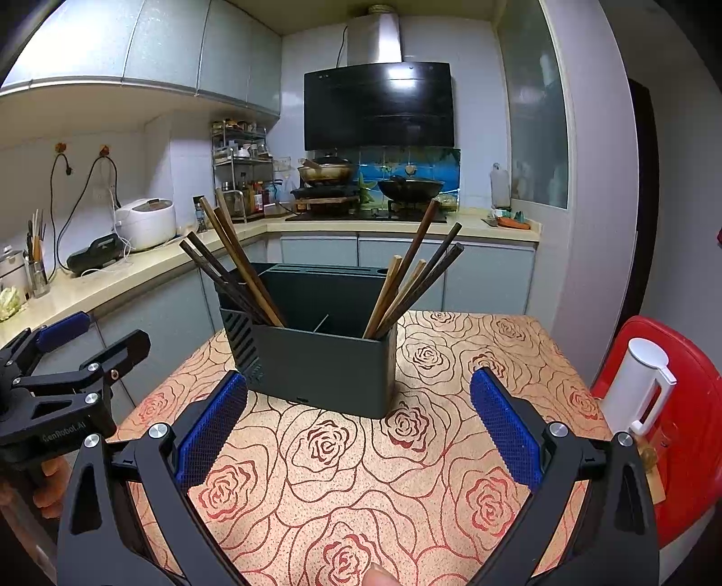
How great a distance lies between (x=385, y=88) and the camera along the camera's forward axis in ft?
3.950

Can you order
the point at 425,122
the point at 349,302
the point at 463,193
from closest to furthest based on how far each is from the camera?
1. the point at 349,302
2. the point at 425,122
3. the point at 463,193

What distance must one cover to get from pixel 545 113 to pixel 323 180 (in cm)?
106.1

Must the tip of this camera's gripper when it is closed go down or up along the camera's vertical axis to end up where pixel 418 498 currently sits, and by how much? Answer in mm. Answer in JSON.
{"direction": "down", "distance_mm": 154}

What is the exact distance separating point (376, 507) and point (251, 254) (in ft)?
3.703

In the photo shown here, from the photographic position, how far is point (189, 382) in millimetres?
364

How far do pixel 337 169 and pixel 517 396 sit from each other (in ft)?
4.045

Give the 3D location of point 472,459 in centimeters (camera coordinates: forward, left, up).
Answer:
(24.1, -12.1, -17.4)

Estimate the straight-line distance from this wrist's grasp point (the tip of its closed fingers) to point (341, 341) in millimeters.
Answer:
148

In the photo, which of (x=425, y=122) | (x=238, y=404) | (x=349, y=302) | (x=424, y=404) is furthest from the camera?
(x=425, y=122)

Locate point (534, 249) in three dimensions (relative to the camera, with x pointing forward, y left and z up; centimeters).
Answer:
(95.7, -71.3, 18.6)

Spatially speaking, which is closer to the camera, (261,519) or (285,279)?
(261,519)

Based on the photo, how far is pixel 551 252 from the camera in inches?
32.35

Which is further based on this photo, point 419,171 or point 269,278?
point 419,171

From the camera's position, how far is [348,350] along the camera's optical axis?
27.8cm

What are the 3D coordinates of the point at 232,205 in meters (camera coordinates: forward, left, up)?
(1.331, 0.682, 0.485)

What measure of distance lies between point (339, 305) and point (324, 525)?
23.2cm

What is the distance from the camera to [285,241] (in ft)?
4.016

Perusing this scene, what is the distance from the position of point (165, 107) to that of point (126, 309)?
3.249 feet

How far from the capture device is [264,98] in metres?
1.293

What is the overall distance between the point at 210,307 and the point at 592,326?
4.582ft

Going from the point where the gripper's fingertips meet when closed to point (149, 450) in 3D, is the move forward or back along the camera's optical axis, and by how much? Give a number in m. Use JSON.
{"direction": "back", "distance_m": 0.080}

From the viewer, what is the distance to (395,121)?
1.278m

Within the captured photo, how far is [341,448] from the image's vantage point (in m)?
0.270

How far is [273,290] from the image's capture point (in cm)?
32.6

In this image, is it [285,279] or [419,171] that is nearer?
[285,279]

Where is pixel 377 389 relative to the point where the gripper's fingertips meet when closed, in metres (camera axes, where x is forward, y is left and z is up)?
(0.161, -0.020, -0.065)
